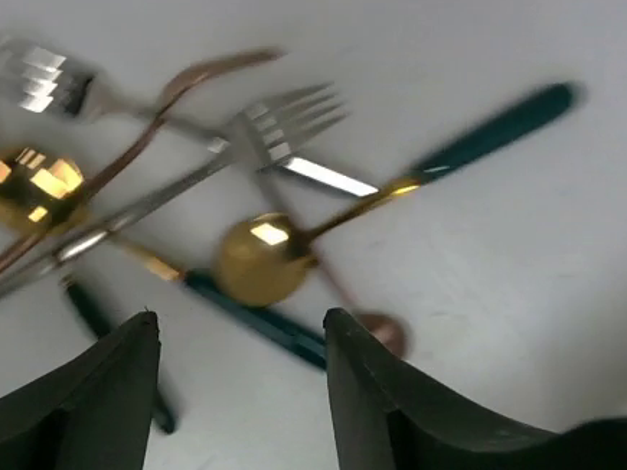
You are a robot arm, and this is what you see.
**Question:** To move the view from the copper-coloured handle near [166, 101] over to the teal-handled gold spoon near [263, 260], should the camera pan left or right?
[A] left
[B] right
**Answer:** B

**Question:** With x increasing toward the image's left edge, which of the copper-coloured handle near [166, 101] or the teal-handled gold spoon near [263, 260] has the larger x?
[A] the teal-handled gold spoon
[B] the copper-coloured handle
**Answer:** B

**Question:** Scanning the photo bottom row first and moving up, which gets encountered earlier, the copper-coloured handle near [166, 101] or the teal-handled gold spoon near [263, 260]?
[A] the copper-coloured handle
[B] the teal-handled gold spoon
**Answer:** B

